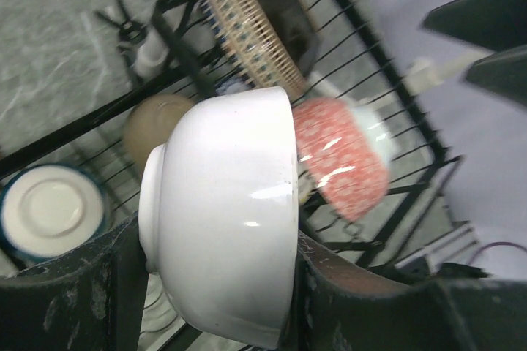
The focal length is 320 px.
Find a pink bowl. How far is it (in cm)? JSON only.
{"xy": [348, 171], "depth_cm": 22.6}
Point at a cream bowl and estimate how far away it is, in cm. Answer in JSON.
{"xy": [219, 202], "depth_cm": 9.6}
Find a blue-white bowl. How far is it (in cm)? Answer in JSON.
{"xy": [53, 204], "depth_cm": 31.4}
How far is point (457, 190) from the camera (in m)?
0.72
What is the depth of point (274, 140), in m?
0.10
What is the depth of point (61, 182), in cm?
32.2
